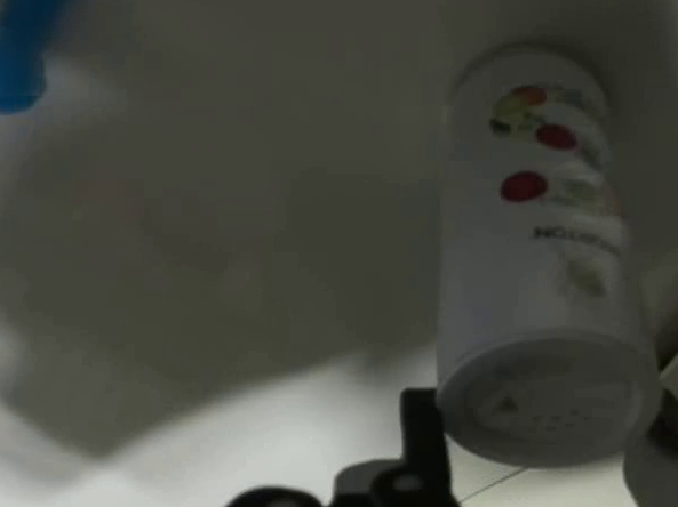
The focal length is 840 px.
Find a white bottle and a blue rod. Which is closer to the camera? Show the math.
White bottle: at (531, 278), depth ≈ 14.8 cm
Blue rod: at (26, 29), depth ≈ 18.3 cm
Depths: 14.8 < 18.3
Closer: white bottle
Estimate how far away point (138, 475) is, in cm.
31.8
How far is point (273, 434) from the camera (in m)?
0.30
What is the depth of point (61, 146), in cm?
21.2
